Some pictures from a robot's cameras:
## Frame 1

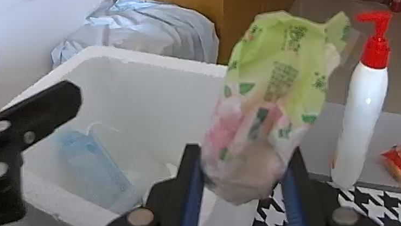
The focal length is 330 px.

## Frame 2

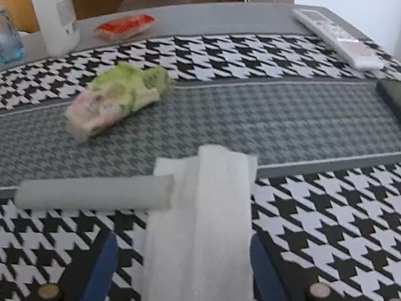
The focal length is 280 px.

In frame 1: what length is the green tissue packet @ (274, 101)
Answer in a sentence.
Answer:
The estimated length of the green tissue packet @ (274, 101) is 2.9 inches.
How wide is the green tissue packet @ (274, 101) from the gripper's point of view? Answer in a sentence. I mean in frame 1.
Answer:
The real width of the green tissue packet @ (274, 101) is roughly 1.4 inches.
